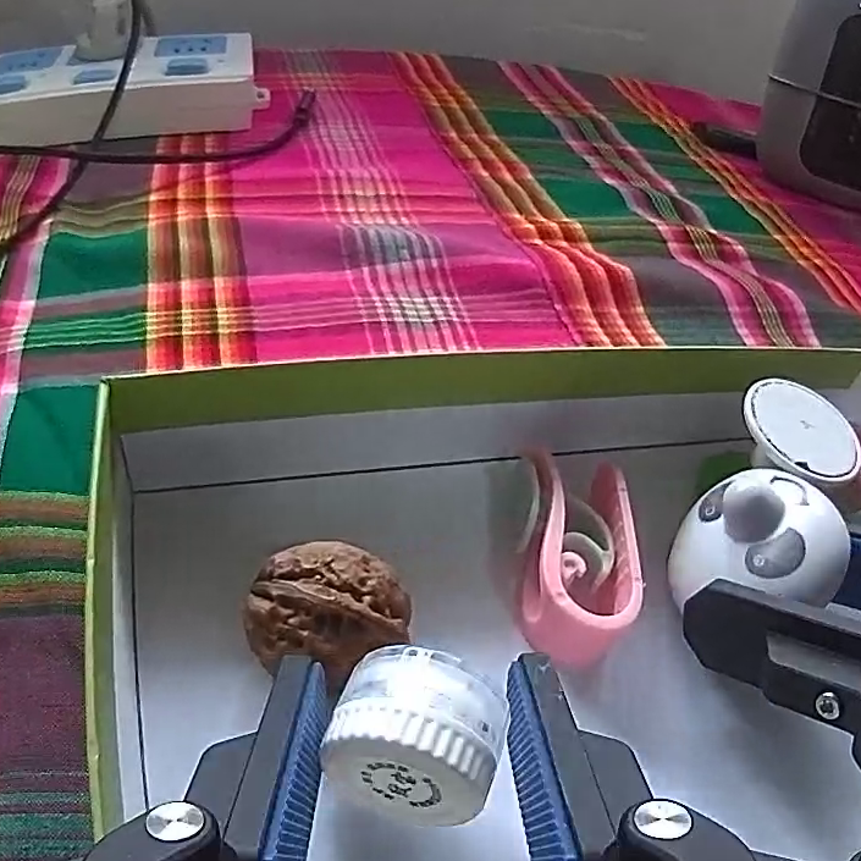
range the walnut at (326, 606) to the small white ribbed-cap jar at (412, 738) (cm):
3
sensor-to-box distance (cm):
12
